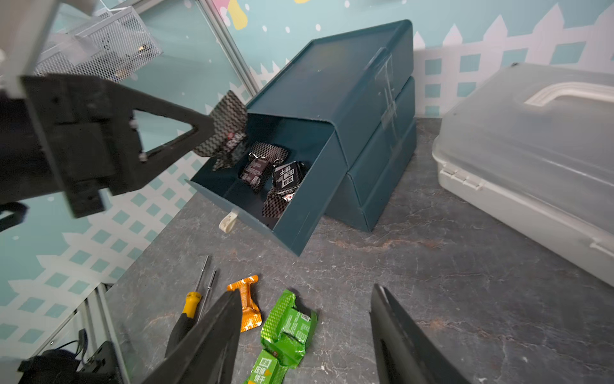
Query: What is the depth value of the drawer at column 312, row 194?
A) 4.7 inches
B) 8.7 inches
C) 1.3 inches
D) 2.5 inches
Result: B
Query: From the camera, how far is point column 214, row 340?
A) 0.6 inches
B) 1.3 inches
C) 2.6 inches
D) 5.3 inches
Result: C
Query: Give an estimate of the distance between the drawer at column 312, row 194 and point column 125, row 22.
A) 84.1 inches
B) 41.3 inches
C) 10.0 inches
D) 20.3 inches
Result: D
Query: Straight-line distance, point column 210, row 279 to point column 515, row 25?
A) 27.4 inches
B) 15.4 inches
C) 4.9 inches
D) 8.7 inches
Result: A
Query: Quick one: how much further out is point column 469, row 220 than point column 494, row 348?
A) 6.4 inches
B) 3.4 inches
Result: B
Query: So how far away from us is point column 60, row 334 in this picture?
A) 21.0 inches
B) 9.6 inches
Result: A
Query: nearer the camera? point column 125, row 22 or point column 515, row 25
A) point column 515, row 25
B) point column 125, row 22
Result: A
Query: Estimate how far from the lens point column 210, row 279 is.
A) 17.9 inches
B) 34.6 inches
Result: A
